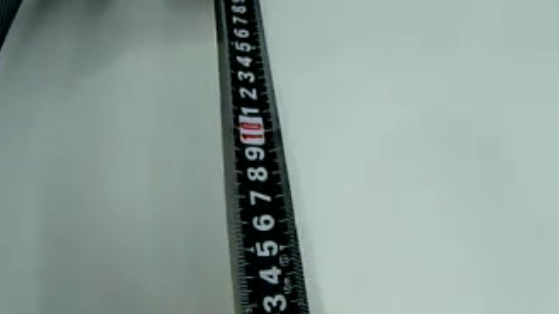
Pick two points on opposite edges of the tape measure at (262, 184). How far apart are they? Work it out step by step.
Real size ≈ 2.2 cm
Edges: (228, 190), (286, 181)
Size in the image = √((286 − 228)² + (190 − 181)²) = 59 px
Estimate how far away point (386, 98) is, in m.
0.168
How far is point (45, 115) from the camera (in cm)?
17.0
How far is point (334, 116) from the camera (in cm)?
16.4
